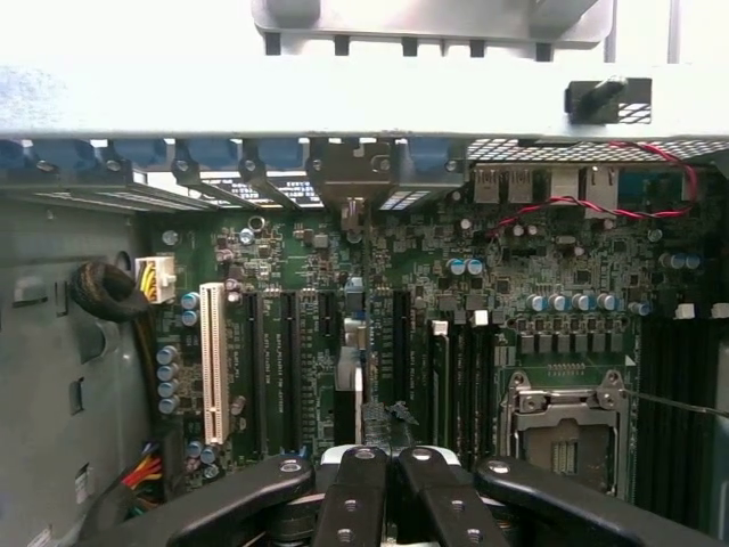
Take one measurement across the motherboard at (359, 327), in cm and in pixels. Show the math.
Physical span ≈ 27.4 cm
Edges: (157, 322), (640, 334)
Span in pixels = √((640 − 157)² + (334 − 322)²) = 483 px
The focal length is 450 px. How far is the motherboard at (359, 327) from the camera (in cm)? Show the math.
Depth = focal length × physical span / span in pixels = 450 × 27.4 / 483 = 25.5 cm
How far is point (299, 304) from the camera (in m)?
0.248
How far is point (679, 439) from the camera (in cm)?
26.1
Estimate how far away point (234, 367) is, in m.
0.249
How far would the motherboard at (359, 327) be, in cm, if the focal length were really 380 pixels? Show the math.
Depth = focal length × physical span / span in pixels = 380 × 27.4 / 483 = 21.6 cm
